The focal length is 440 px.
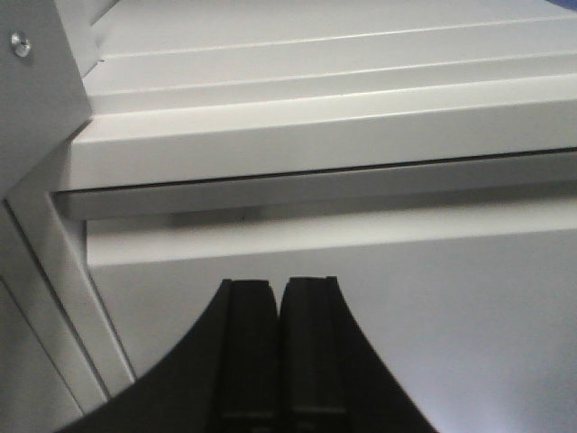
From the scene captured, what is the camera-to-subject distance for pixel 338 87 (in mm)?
194

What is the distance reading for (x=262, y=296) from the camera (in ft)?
0.340

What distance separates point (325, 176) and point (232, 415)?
133 millimetres

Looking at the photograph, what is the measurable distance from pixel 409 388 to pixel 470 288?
0.083 m

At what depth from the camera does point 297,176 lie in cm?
19.2

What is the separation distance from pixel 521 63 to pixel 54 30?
0.192 m

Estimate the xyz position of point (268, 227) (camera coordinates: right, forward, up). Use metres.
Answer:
(-0.005, 0.218, -0.015)

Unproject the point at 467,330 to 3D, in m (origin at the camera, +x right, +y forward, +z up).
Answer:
(0.100, 0.238, -0.071)

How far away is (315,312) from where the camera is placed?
0.312 feet

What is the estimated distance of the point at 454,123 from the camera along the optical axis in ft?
0.590

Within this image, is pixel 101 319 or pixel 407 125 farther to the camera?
pixel 101 319

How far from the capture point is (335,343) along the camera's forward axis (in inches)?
3.38

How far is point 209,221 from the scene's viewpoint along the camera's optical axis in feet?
0.707

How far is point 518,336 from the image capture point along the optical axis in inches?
9.49

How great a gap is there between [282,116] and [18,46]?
3.78 inches

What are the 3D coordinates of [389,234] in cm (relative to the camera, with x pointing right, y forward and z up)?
(5.3, 21.2, -1.8)

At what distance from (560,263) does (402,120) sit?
0.112 meters

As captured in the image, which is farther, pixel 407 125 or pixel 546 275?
pixel 546 275

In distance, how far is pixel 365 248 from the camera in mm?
212

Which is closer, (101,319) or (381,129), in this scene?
(381,129)

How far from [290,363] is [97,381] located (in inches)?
8.83
